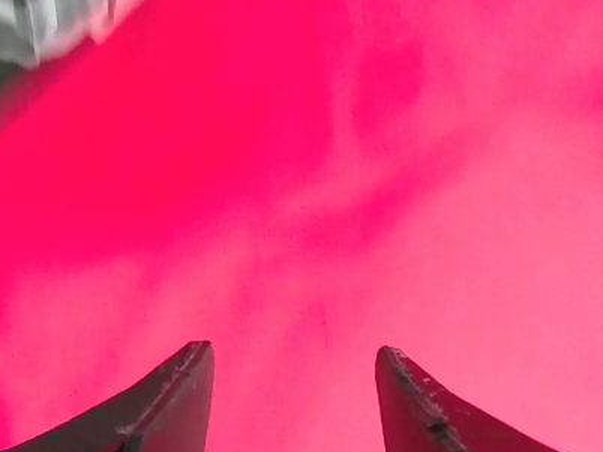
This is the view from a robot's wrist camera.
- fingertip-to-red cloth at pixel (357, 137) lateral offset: 21 millimeters to the right.
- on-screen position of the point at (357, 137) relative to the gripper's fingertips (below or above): Above.
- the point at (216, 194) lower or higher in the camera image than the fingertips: Higher.
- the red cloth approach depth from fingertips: 87 millimeters.
